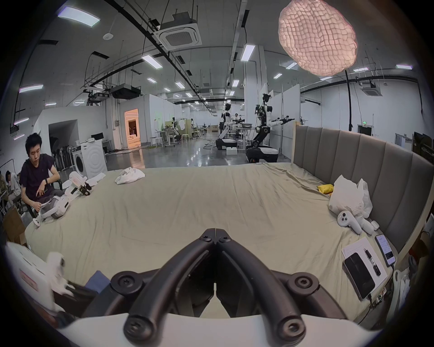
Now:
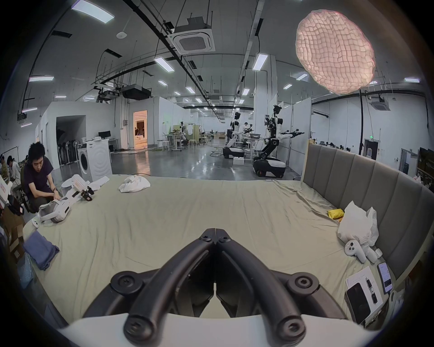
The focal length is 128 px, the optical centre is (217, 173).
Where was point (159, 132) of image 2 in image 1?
[151, 130]
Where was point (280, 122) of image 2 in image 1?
[270, 109]
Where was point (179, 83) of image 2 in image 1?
[168, 79]
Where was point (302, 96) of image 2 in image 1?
[292, 85]
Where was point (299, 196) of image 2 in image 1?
[289, 175]
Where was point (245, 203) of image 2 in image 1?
[235, 183]
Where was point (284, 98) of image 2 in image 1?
[274, 87]
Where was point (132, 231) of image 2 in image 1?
[128, 214]
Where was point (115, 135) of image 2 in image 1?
[107, 136]
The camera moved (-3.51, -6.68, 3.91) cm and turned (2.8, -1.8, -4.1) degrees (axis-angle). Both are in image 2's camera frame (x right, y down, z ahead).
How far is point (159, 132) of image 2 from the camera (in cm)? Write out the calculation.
In image 1: (151, 130)
Lens distortion: too large to triangulate
Depth by eye ≈ 625.4 cm
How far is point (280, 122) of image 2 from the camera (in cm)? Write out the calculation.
In image 1: (270, 109)
Lens distortion: too large to triangulate
Depth by eye ≈ 213.6 cm
